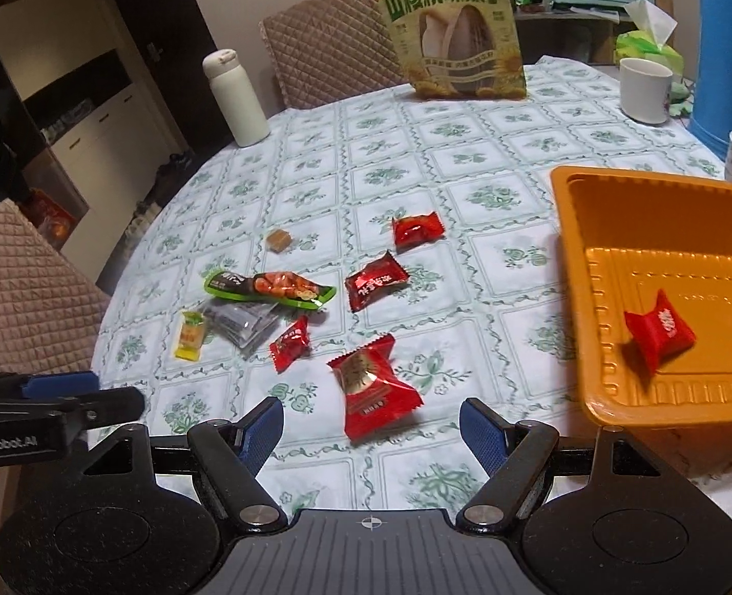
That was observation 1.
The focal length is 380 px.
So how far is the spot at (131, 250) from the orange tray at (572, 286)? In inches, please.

95.4

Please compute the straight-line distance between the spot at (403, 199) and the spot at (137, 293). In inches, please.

13.7

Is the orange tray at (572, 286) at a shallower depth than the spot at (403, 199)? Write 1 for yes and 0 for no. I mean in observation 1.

1

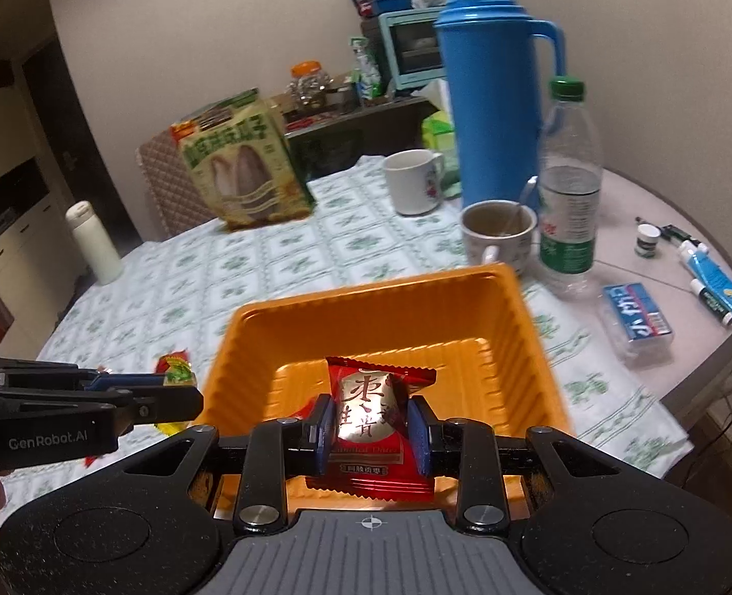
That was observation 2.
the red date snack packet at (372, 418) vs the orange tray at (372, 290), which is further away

orange tray

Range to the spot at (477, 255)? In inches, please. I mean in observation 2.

15.6

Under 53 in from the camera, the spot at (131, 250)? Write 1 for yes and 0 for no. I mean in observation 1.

0

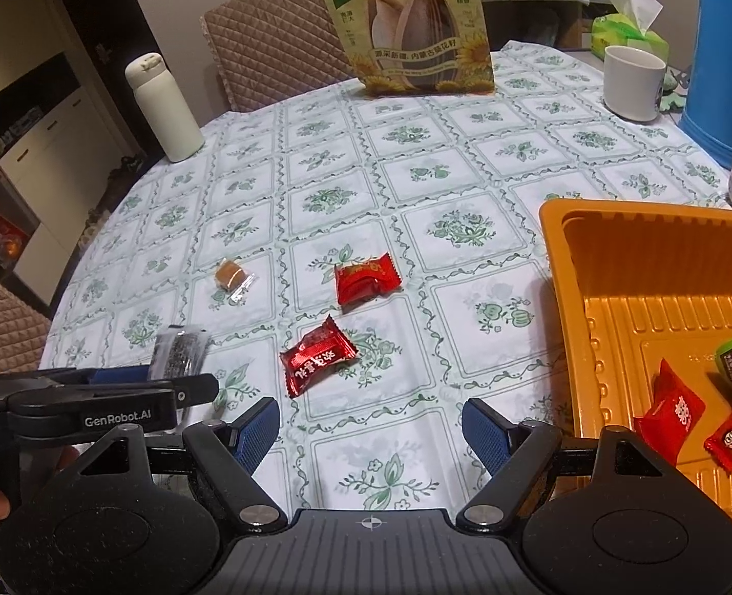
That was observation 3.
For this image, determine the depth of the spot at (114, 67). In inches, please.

82.7

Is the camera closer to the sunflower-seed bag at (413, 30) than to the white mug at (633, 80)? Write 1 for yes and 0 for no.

0

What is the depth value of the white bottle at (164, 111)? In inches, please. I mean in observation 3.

18.6

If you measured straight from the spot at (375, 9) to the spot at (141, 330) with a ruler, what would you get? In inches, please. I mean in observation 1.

45.4

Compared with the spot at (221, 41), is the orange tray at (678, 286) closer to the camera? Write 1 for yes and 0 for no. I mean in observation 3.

1

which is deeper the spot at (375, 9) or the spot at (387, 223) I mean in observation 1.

spot at (375, 9)

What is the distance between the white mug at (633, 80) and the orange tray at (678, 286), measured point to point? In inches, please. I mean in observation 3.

11.3

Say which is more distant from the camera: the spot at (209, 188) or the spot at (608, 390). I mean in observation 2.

spot at (209, 188)

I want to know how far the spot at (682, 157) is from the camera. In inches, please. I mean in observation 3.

11.9

